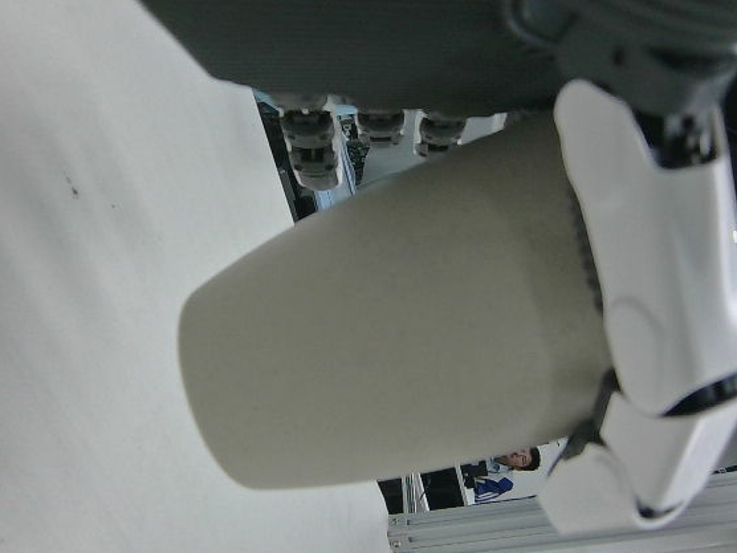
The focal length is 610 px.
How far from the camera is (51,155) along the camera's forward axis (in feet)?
0.890

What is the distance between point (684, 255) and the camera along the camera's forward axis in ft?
0.242

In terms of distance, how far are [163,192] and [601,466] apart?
32.0 cm

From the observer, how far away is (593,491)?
10.2 centimetres

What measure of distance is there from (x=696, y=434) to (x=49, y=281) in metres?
0.249

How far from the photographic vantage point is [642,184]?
73 millimetres

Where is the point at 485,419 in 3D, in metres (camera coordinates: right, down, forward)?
(0.021, 0.026, 0.110)

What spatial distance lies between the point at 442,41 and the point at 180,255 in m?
0.317

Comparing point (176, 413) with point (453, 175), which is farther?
point (176, 413)

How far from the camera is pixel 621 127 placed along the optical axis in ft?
0.239

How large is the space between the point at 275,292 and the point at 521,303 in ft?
0.162

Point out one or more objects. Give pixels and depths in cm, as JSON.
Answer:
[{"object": "beige cup", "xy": [391, 358], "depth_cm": 11.1}]

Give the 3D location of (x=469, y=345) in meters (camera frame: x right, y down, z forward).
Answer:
(0.018, 0.012, 0.106)

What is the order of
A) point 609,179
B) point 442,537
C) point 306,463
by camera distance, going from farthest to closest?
1. point 442,537
2. point 306,463
3. point 609,179

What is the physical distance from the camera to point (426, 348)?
0.109 meters

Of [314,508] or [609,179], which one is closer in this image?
[609,179]

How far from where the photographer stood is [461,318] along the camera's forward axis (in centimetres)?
10.7

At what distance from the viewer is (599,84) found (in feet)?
0.244
